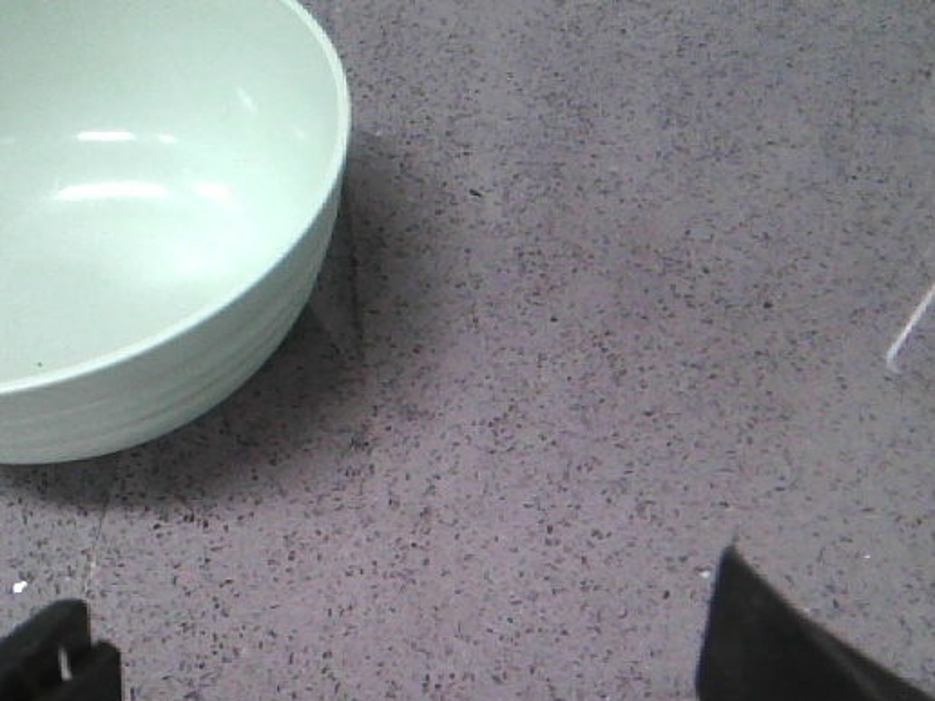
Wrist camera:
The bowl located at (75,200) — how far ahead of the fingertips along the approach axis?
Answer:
261 millimeters.
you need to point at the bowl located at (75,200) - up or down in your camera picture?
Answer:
Up.
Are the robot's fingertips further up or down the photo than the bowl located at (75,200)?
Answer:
Down.
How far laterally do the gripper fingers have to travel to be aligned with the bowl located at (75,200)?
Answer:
Left 127 millimeters.
